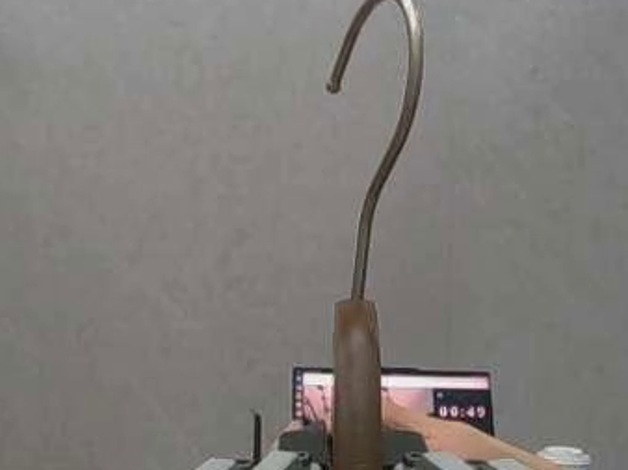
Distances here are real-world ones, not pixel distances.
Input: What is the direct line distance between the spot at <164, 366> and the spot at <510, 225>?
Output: They're about 0.73 m apart.
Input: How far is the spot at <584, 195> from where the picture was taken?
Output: Looks like 1.47 m.
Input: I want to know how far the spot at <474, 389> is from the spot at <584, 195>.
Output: roughly 0.49 m
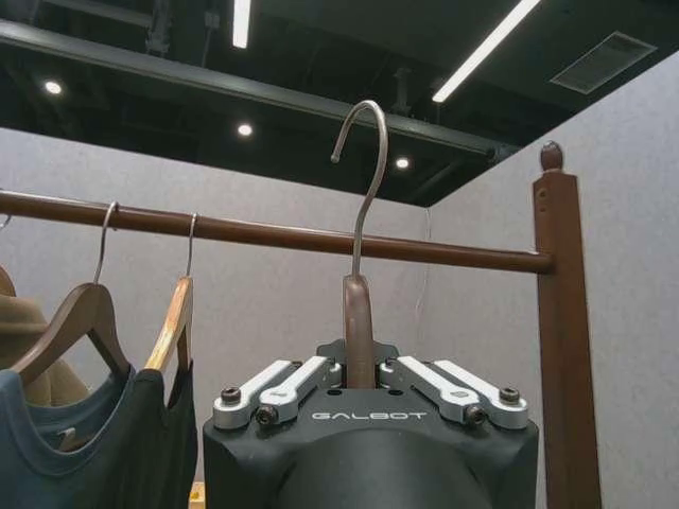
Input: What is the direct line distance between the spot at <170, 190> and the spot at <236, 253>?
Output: They're about 0.24 m apart.
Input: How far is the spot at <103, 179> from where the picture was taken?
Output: Looks like 1.06 m.
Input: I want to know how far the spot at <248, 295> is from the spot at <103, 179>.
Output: roughly 0.47 m
